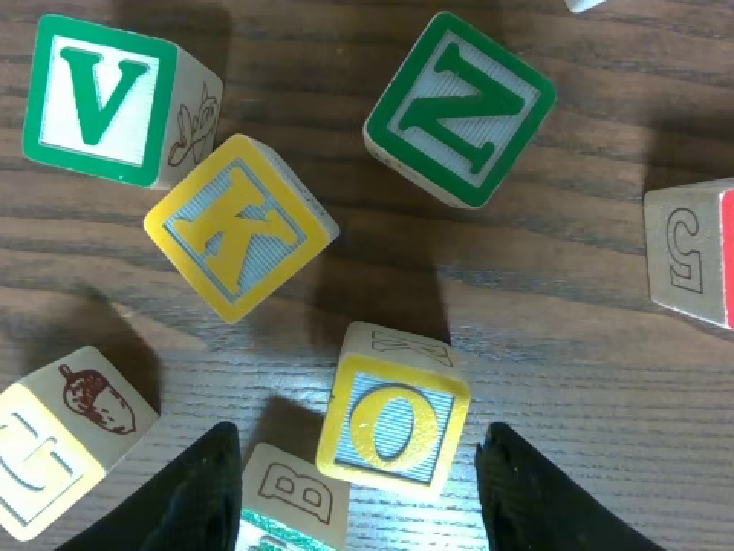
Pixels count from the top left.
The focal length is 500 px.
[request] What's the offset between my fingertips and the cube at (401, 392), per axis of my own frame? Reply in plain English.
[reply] Roughly 0.011 meters to the right, 0.001 meters up and 0.016 meters forward.
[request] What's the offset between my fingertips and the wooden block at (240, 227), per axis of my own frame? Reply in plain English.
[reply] Roughly 0.023 meters to the left, 0.035 meters up and 0.028 meters forward.
